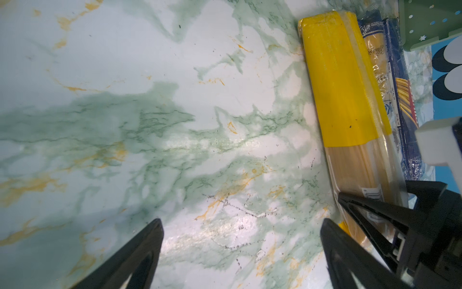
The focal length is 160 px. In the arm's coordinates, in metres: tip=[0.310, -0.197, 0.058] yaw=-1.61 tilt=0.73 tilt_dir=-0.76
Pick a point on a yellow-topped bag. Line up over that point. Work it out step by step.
Yellow-topped bag: at (364, 169)
Spot straight below the gripper: (210, 202)
Offset right in the picture ≈ 0.162 m
Offset up in the picture ≈ 0.019 m
Picture right, in the arm's axes = (cos(yaw), sin(yaw)) = (cos(-1.61), sin(-1.61)) = (-0.039, -0.999)
Picture up, in the arm's axes = (-sin(yaw), cos(yaw)) = (0.999, -0.039)
Move = offset right · picture right + offset up · picture up = 0.162 · (-0.039, -0.999) + 0.019 · (0.999, -0.039) = (0.013, -0.163) m
Target = tip + move = (0.310, -0.197) + (0.013, -0.163) = (0.323, -0.360) m
Length of the move = √(0.013² + (-0.163)²) = 0.164 m
Lined up to begin with (within 0.02 m)? 0.164 ≥ 0.02, so no
